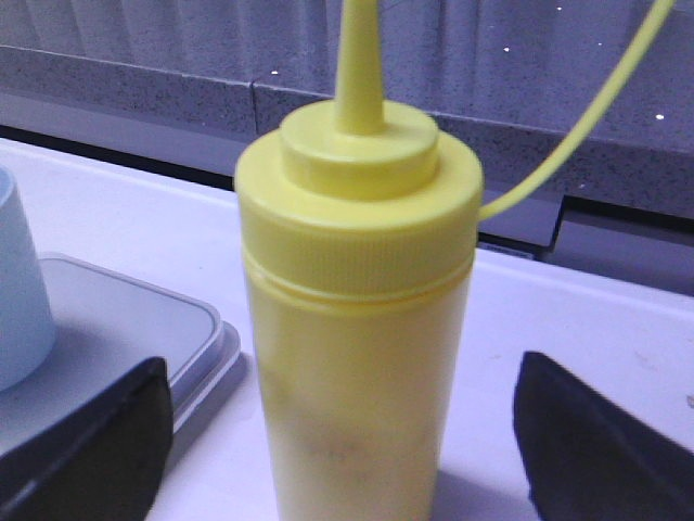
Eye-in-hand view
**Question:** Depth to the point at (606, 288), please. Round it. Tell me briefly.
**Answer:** 14 inches, roughly.

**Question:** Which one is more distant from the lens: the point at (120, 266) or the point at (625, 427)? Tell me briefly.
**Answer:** The point at (120, 266) is further.

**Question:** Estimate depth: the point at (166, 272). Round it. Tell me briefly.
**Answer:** I'd estimate 14 inches.

